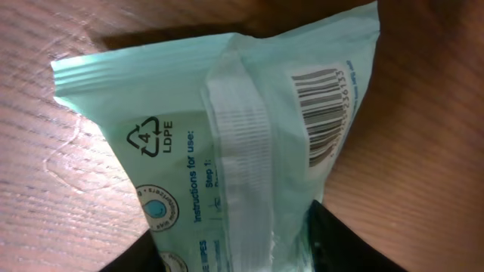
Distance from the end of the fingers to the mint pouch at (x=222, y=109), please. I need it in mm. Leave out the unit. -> 49
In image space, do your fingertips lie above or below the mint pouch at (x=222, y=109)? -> below
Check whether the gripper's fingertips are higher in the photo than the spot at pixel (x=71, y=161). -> no
